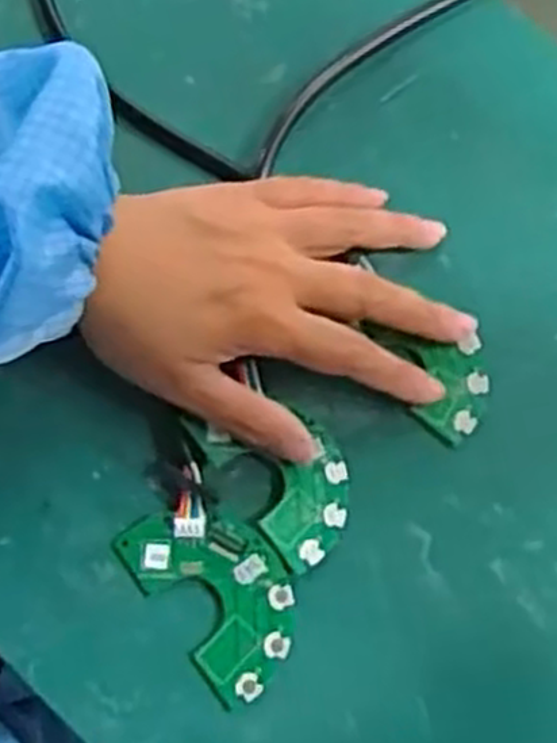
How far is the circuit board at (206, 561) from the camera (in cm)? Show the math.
Edges: (136, 521), (260, 697)
Real span: about 7.7 cm
Apparent span = sqrt((260 - 136)^2 + (697 - 521)^2) = 215 px
Focal length: about 1040 px
Depth = focal length * real span / apparent span = 1040 * 7.7 / 215 = 37.2 cm
